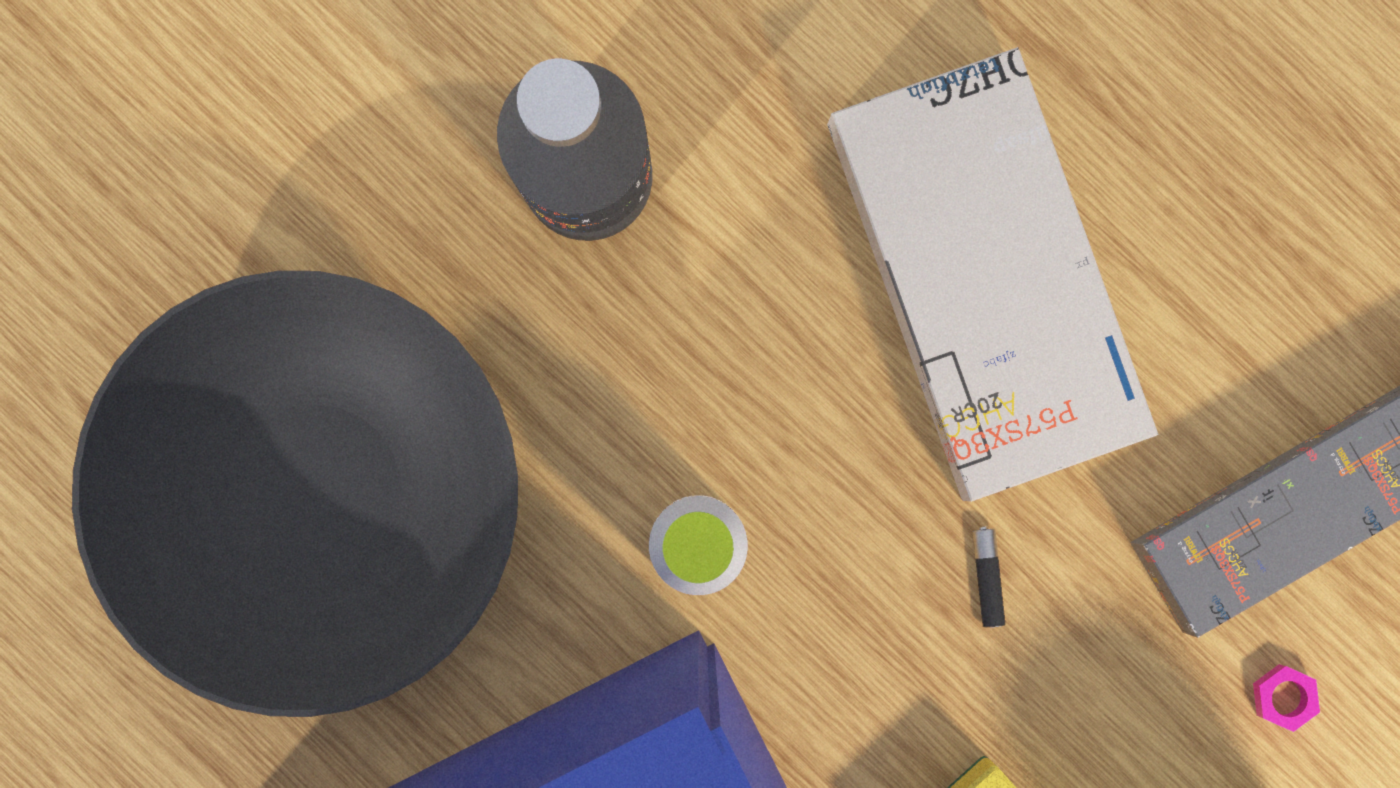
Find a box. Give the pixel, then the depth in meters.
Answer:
(991, 275), 1.091 meters

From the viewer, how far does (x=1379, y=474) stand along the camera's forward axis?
109.0 cm

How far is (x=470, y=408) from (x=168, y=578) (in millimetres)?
156

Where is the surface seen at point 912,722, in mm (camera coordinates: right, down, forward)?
(96, 149, 1123)

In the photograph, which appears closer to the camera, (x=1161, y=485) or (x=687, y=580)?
(x=687, y=580)

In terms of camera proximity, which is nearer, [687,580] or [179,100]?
[687,580]

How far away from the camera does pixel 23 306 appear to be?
1129 mm

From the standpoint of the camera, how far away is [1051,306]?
1091 mm

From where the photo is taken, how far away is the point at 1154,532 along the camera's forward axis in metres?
1.110

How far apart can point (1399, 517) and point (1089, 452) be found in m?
0.140

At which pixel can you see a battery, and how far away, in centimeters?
[989,577], 111.5 centimeters

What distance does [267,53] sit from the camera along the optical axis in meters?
1.133

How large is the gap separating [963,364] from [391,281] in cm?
26.3

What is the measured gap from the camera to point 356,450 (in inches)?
44.21

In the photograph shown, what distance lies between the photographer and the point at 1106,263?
1130mm

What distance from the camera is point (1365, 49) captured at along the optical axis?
3.716 feet

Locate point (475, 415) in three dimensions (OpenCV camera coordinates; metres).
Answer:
(-0.099, 0.010, 1.094)

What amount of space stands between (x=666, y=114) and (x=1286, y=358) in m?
0.304
